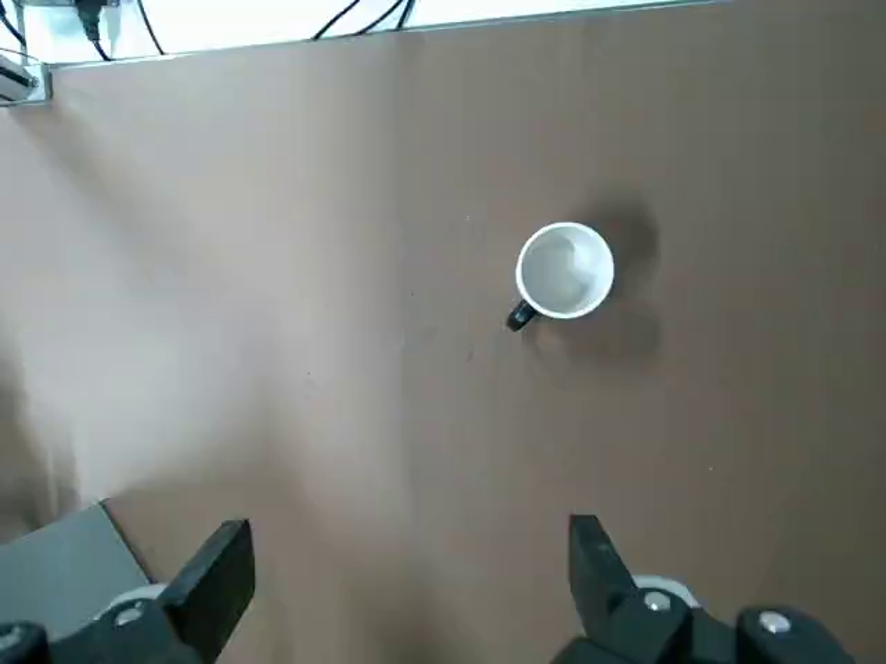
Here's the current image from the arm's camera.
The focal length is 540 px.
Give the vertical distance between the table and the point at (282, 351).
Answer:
Approx. 0.000 m.
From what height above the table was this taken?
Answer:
Approx. 0.621 m.
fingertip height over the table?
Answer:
Approx. 0.469 m.
